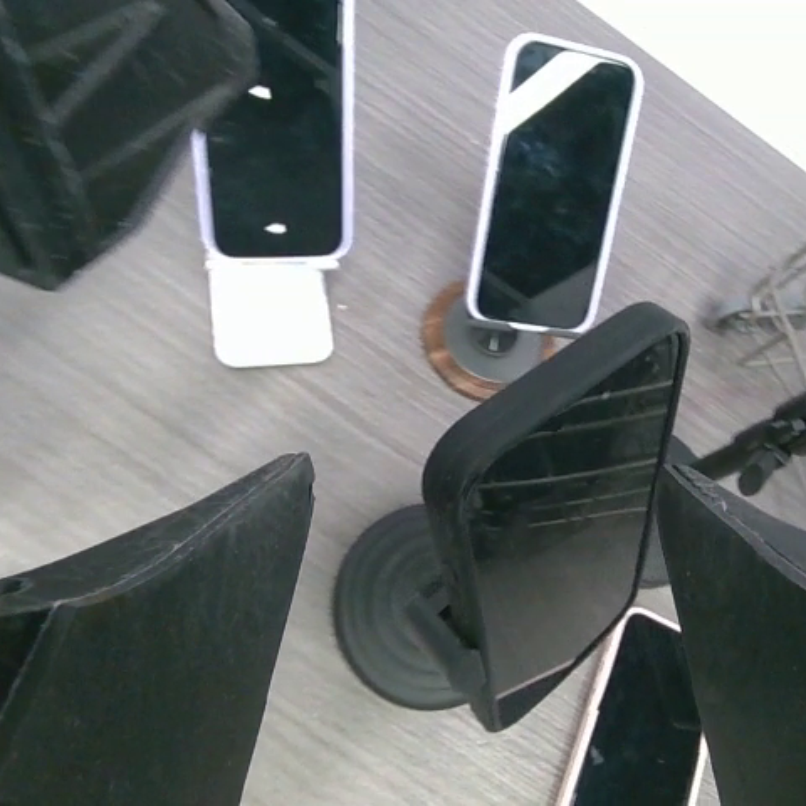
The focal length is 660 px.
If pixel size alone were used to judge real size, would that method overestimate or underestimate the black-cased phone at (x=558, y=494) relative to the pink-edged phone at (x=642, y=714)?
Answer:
overestimate
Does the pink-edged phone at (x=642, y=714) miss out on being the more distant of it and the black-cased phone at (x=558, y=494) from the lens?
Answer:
no
